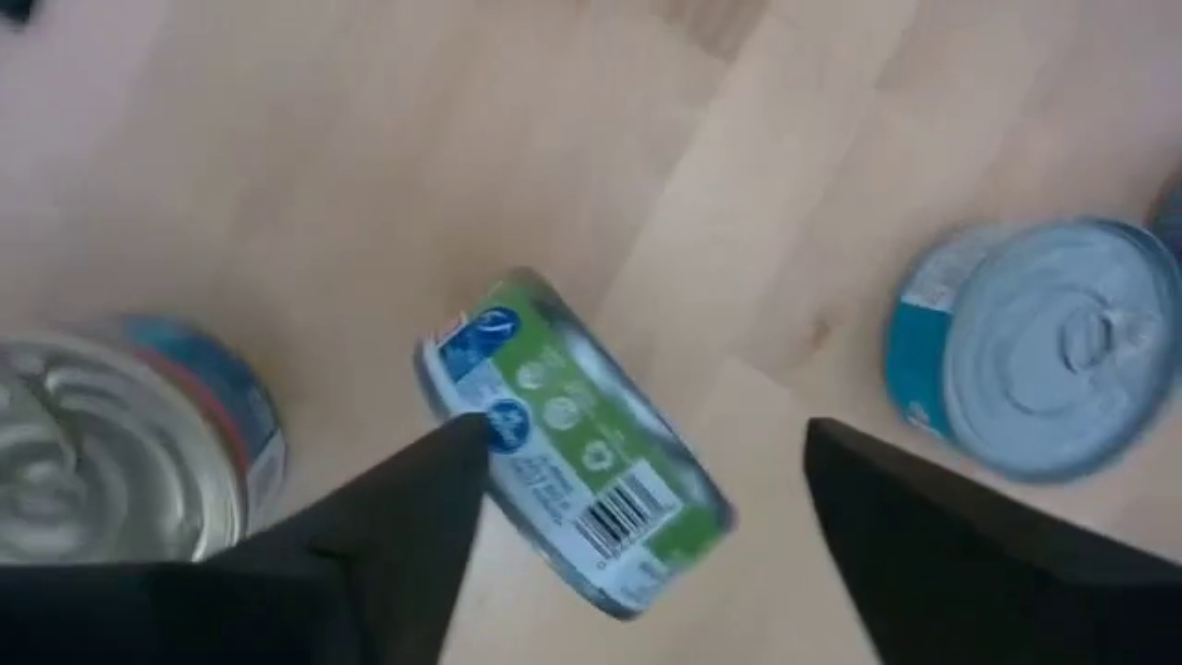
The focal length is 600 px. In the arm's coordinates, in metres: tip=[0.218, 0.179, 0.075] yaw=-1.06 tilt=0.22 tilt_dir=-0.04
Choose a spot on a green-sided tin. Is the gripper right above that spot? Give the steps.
Green-sided tin: pixel (562, 435)
Going straight down, the gripper lands at: (652, 439)
Offset right in the image ≈ -0.017 m
Offset up in the image ≈ 0.001 m
Image right, in the arm's axes = (cos(yaw), sin(yaw)) = (cos(-1.06), sin(-1.06)) = (0.489, -0.872)
Image up, in the arm's axes = (-sin(yaw), cos(yaw)) = (0.872, 0.489)
Move = offset right * image right + offset up * image up = -0.017 * (0.489, -0.872) + 0.001 * (0.872, 0.489) = (-0.007, 0.015) m
Goal = tip + move = (0.218, 0.179) + (-0.007, 0.015) = (0.211, 0.194) m
Length of the move = sqrt((-0.007)^2 + 0.015^2) = 0.017 m
Lined up (within 0.02 m)? 0.017 < 0.02, so yes
